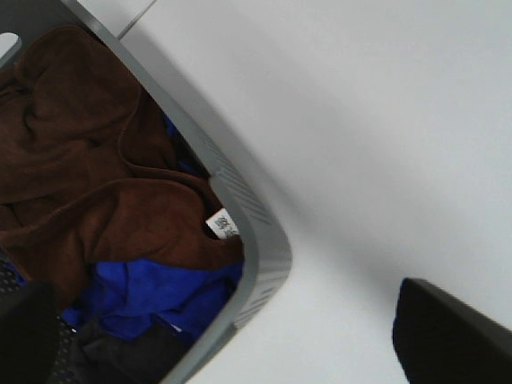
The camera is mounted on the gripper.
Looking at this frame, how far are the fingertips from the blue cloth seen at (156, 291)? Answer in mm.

About 315 mm straight-line.

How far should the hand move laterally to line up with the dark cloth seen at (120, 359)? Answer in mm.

97 mm to the left, roughly.

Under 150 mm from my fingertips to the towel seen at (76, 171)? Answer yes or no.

no

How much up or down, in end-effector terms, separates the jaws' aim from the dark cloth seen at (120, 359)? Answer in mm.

Nudge it 225 mm down.

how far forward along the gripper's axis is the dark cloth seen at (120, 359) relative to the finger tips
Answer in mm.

Around 243 mm forward.

